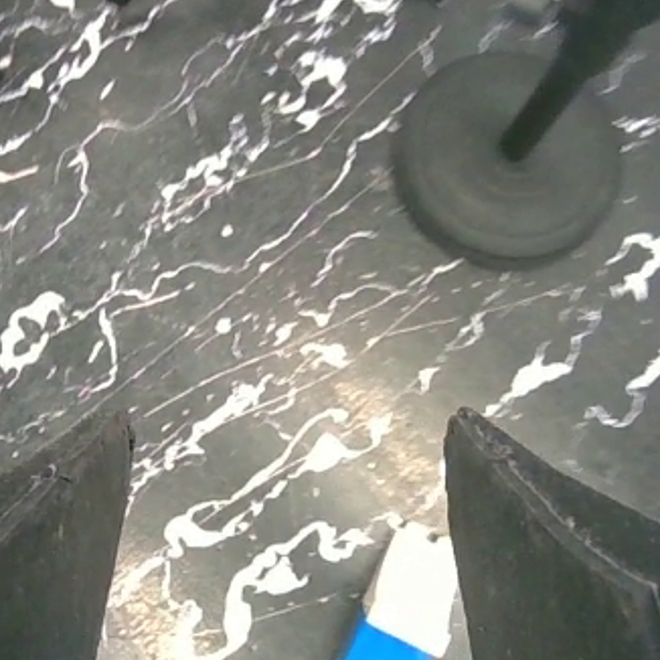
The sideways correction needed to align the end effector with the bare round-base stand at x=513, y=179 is 10.9cm to the right.
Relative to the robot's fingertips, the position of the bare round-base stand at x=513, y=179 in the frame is higher.
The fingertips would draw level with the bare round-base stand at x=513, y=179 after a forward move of 22.4cm.
